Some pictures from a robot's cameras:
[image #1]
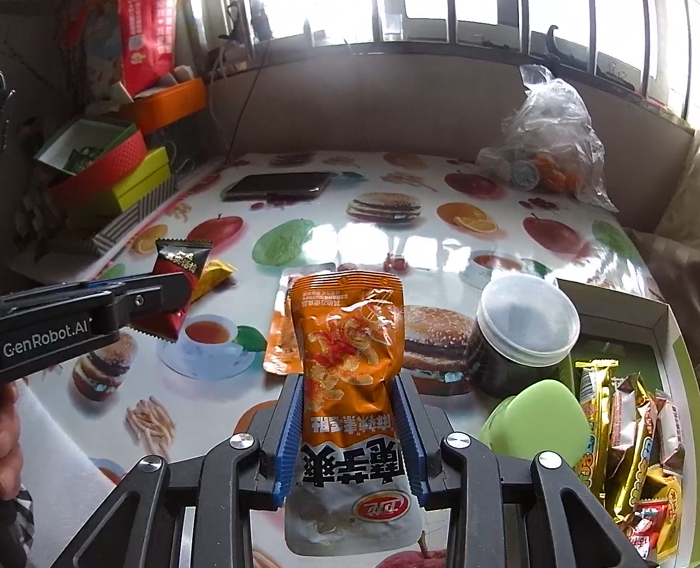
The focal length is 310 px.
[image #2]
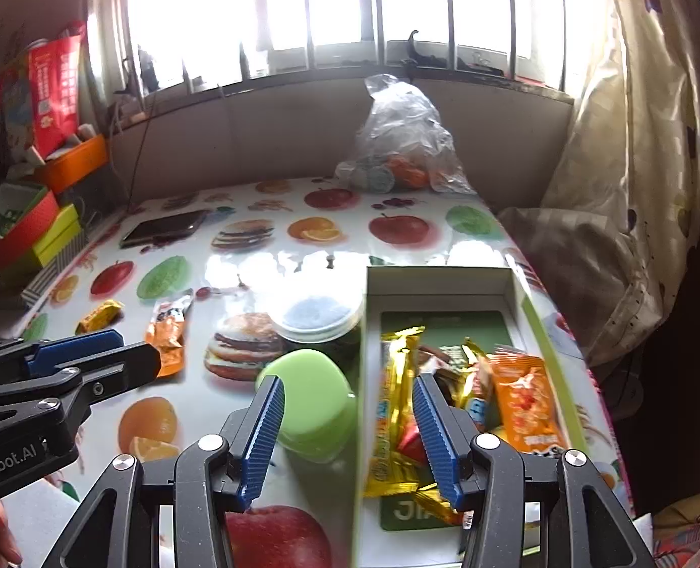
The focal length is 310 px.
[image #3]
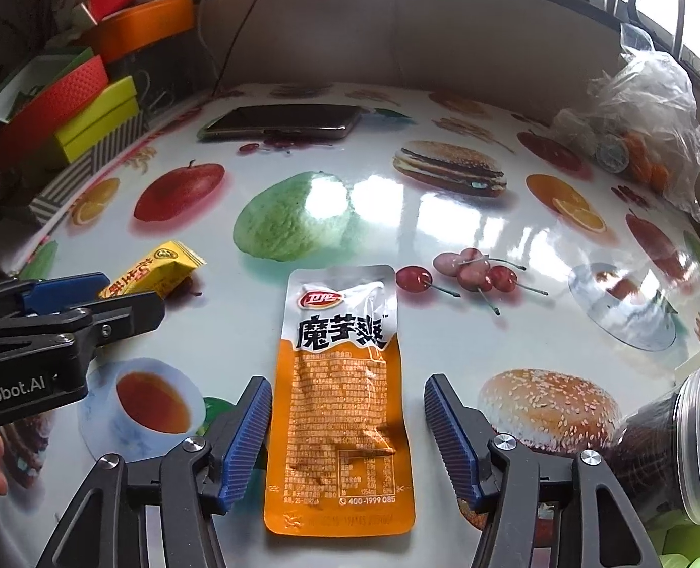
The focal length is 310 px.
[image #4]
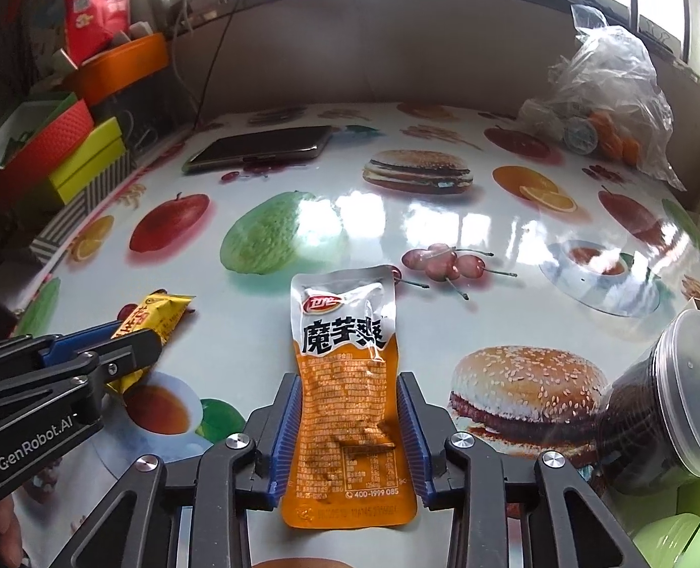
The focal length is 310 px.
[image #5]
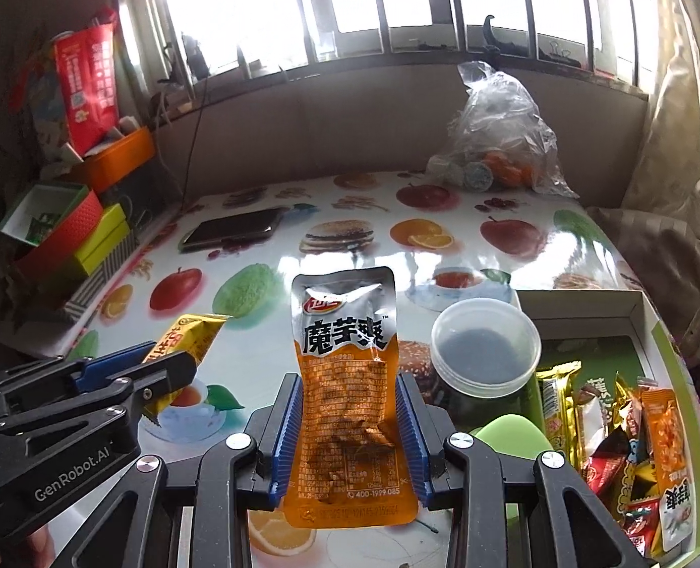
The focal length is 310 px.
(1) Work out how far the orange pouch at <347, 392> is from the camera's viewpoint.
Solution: 4.7 inches.
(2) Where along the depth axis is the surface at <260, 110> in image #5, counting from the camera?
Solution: 20.6 inches.
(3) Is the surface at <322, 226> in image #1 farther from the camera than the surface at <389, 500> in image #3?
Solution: Yes.
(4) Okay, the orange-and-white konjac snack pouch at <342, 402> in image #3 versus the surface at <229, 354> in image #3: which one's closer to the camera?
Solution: The orange-and-white konjac snack pouch at <342, 402> in image #3.
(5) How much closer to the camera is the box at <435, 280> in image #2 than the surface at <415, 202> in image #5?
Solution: 5.7 inches.
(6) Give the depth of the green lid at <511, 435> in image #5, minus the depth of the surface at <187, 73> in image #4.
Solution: -11.4 inches.
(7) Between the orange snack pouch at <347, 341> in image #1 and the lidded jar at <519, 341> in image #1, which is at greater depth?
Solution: The lidded jar.
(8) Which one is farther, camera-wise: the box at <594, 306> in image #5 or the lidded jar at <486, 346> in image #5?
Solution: The box.
